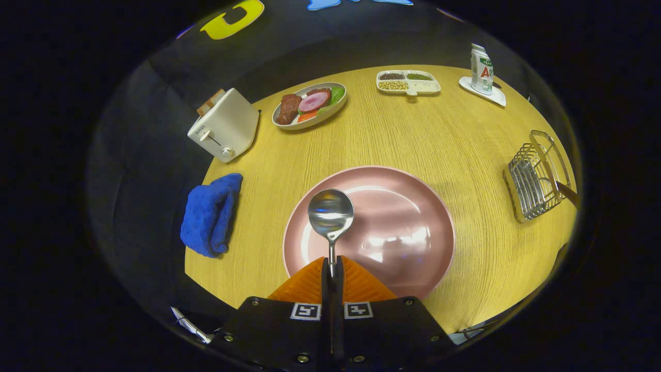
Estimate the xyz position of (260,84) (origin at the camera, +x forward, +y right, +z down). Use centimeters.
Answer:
(49.1, -29.7, -49.5)

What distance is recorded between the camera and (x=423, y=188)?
0.17 metres

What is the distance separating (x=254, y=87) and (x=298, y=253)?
712mm

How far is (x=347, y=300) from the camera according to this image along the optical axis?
0.08 meters

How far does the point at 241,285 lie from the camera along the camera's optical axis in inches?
8.90

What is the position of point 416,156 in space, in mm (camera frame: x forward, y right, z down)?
(216, 116, -59)

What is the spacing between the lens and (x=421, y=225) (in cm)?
16.8

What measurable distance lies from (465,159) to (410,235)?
151mm

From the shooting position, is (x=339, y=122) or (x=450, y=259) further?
(x=339, y=122)

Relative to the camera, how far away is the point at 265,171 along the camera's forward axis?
0.32m

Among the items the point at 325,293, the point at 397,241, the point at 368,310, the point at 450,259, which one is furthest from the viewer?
the point at 397,241

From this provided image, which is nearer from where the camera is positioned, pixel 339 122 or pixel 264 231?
pixel 264 231

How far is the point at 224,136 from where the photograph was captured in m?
0.30

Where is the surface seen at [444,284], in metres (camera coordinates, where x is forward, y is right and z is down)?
(0.135, 0.126, 0.120)

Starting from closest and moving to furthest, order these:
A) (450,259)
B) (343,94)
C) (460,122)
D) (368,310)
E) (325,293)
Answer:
(368,310)
(325,293)
(450,259)
(460,122)
(343,94)

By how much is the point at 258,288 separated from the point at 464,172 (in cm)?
36.9

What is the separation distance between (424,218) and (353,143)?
0.574ft

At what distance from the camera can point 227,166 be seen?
0.40 meters

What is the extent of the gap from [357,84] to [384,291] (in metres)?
0.48

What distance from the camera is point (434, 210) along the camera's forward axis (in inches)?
6.39

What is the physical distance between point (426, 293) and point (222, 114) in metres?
0.49

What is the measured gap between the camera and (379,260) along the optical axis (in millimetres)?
172
